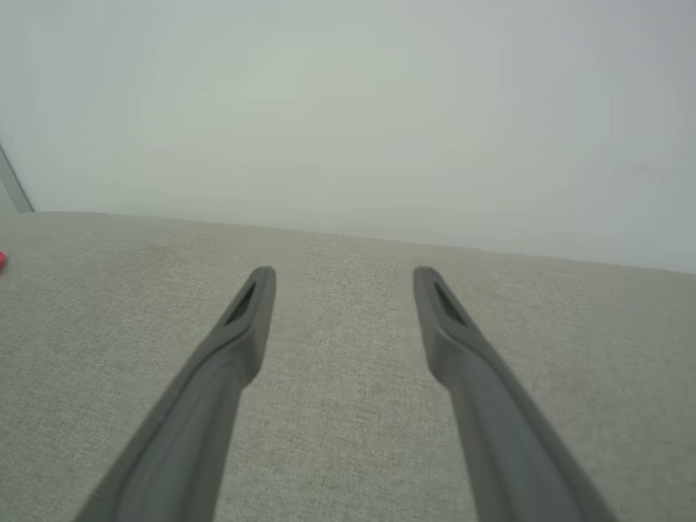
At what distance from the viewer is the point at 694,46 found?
0.398 meters

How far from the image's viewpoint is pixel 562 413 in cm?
23.0

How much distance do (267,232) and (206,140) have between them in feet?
0.835

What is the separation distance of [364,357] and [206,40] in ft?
1.717

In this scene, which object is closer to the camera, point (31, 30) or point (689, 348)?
point (689, 348)

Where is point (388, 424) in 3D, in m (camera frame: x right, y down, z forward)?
(0.025, 0.102, 0.222)

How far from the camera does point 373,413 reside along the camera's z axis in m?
0.229

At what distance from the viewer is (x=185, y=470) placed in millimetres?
56

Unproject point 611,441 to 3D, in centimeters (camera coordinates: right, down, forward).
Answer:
(16.1, 11.1, 21.4)

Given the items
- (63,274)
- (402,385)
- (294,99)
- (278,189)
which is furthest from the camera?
(278,189)

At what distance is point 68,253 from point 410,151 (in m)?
0.473

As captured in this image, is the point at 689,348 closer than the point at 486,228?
Yes

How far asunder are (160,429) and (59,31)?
2.591ft

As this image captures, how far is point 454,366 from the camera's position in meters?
0.078

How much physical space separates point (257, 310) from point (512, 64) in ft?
1.653

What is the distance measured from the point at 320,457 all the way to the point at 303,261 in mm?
217

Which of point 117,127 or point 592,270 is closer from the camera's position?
point 592,270

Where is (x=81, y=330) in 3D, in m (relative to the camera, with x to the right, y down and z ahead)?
(-0.228, 0.060, 0.292)

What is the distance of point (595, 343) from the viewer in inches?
11.19

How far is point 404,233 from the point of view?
60.0 centimetres

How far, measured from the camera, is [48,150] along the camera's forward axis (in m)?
0.689

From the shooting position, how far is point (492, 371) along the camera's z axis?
0.237 ft

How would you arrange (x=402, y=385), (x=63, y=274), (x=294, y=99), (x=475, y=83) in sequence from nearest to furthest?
(x=402, y=385) < (x=63, y=274) < (x=475, y=83) < (x=294, y=99)
